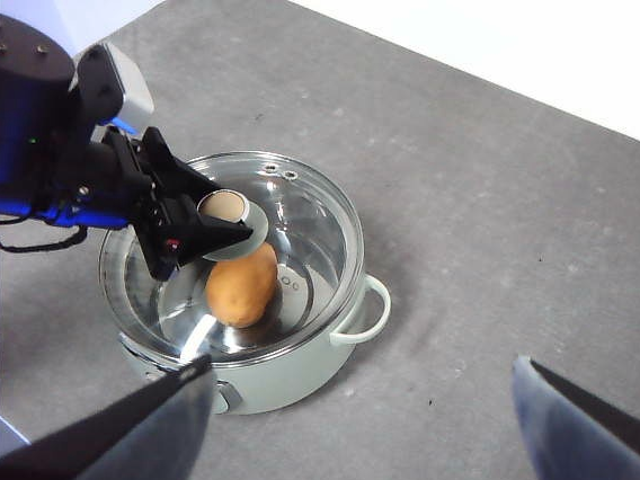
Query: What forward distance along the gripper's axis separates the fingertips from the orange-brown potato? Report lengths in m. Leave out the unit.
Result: 0.337
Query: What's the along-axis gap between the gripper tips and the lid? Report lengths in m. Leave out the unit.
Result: 0.419
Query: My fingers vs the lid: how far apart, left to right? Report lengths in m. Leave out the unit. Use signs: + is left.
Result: 0.054
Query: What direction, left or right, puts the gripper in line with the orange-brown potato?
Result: left
